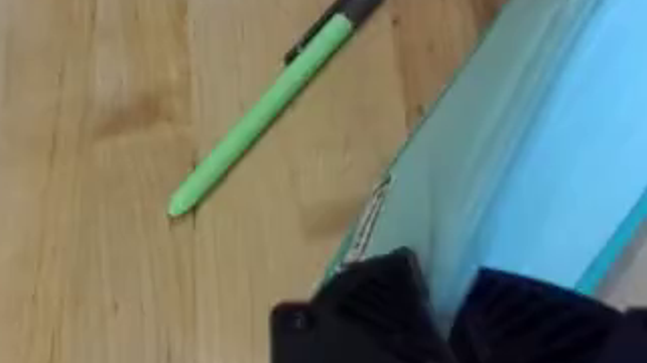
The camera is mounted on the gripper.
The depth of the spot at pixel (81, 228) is 31 cm.
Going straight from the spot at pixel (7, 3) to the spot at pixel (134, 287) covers 17 cm.
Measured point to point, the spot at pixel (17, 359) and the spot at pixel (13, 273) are 4 cm apart.
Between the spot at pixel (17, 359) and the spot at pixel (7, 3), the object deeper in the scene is the spot at pixel (7, 3).
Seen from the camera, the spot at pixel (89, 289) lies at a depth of 29 cm.
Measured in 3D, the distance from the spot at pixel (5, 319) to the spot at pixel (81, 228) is 5 cm.
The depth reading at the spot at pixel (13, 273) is 30 cm.
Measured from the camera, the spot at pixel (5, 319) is 29 cm away.
